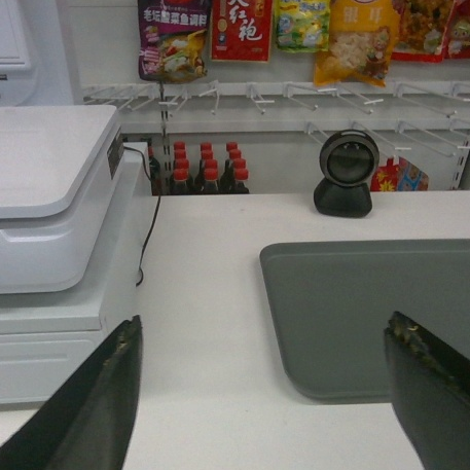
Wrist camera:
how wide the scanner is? 8 cm
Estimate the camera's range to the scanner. 66 cm
